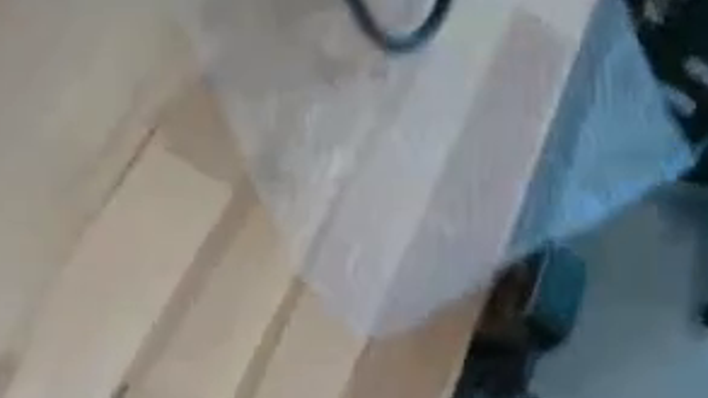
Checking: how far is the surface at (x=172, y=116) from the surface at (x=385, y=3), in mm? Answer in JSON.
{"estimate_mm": 153}
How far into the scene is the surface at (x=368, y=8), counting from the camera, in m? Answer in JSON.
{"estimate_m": 0.467}
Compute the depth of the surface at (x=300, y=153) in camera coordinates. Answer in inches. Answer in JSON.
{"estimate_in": 16.1}
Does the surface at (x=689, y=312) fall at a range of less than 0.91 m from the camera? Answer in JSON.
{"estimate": false}
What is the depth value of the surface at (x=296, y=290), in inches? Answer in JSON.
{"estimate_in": 14.8}
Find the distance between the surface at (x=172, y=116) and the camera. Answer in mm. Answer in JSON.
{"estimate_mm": 392}
